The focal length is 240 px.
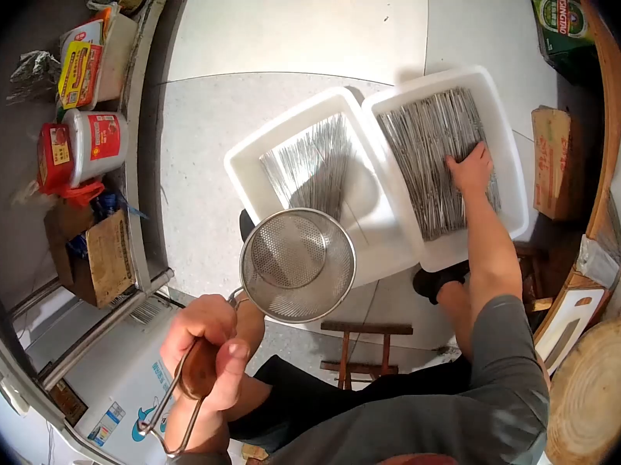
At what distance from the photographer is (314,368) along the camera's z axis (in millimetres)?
857

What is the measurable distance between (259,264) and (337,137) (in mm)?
347

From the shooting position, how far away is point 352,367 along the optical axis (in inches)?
30.59

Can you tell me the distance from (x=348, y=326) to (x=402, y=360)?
30.2 cm

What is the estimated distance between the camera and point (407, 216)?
47.7 cm

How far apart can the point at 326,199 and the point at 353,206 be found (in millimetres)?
70

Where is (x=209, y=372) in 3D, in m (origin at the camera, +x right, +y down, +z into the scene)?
(-0.072, 0.099, 0.137)

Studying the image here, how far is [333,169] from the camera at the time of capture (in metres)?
0.577

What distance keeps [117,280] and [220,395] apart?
67.9 cm

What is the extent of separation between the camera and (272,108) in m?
0.547

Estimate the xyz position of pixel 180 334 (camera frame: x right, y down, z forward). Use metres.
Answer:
(-0.095, 0.074, 0.144)

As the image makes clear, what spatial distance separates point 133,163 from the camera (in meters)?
0.535

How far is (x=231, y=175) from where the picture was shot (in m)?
0.509

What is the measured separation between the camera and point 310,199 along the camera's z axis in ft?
2.019

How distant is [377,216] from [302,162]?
236 millimetres

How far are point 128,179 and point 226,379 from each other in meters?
0.661

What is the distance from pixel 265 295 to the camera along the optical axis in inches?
17.53

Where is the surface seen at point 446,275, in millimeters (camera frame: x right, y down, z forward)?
(354, 110, 541)
